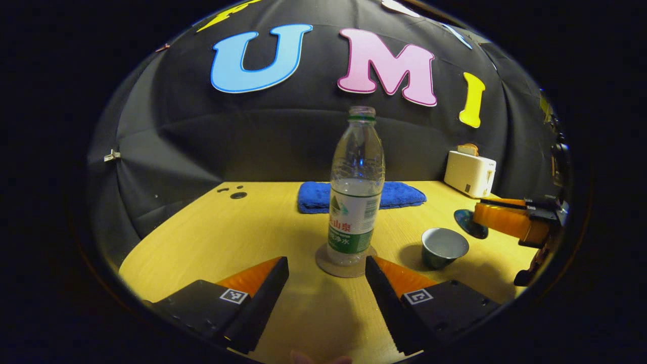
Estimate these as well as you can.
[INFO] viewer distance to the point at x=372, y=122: 0.148 m
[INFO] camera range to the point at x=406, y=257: 0.213 m
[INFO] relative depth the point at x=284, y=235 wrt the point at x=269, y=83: -0.059 m
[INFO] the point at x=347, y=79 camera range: 0.351 m
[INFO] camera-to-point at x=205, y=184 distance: 0.475 m
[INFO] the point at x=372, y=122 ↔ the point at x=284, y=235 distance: 0.244 m
